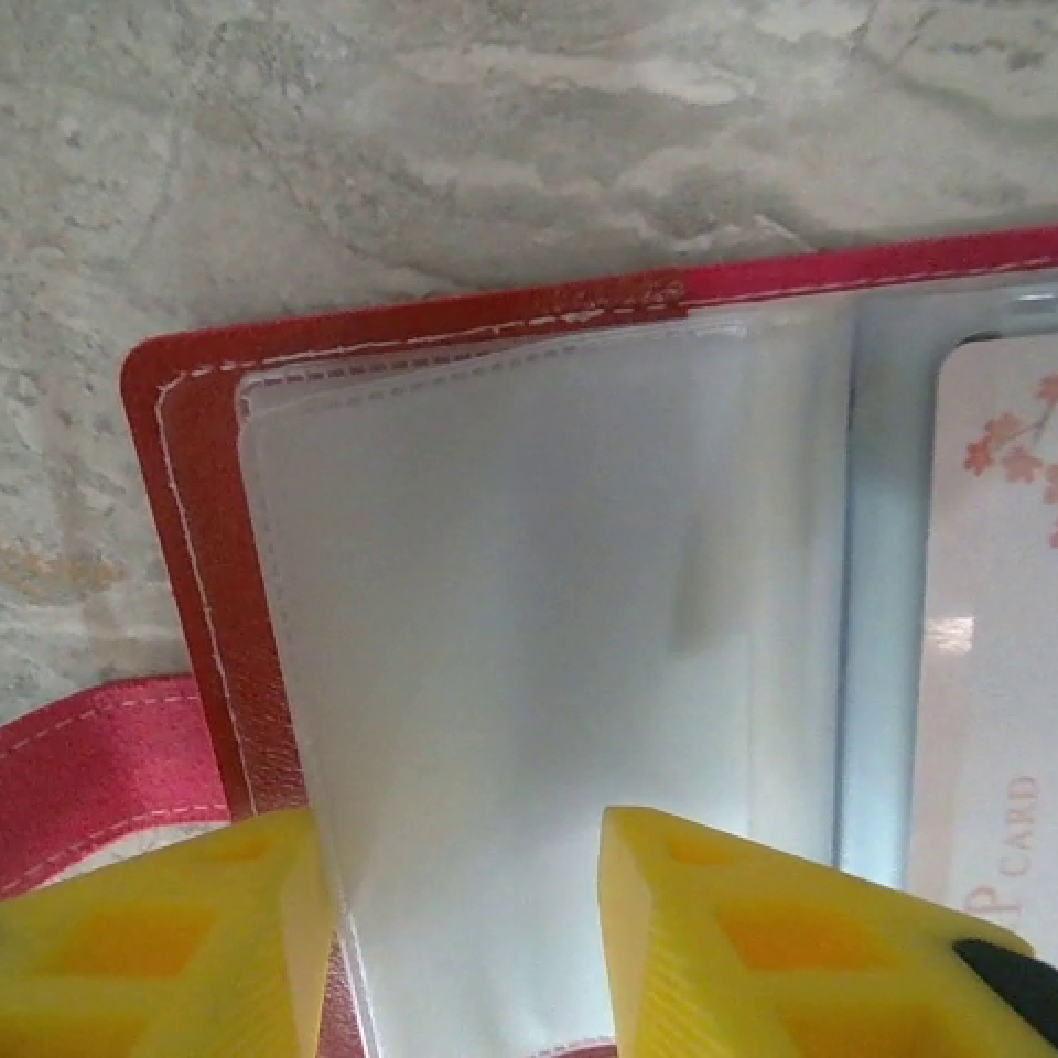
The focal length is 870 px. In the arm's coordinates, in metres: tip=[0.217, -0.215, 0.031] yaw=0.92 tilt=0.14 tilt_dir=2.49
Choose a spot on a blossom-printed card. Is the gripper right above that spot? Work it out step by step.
Blossom-printed card: pixel (1039, 662)
Where the gripper would land: (466, 809)
Offset right in the picture ≈ 0.063 m
Offset up in the picture ≈ 0.020 m
Picture right, in the arm's axes = (cos(yaw), sin(yaw)) = (cos(0.92), sin(0.92)) = (0.606, 0.796)
Picture up, in the arm's axes = (-sin(yaw), cos(yaw)) = (-0.796, 0.606)
Move = offset right × picture right + offset up × picture up = 0.063 × (0.606, 0.796) + 0.020 × (-0.796, 0.606) = (0.022, 0.062) m
Goal = tip + move = (0.217, -0.215) + (0.022, 0.062) = (0.239, -0.153) m
Distance to move = √(0.022² + 0.062²) = 0.066 m
Lined up (within 0.02 m)? 0.066 ≥ 0.02, so no
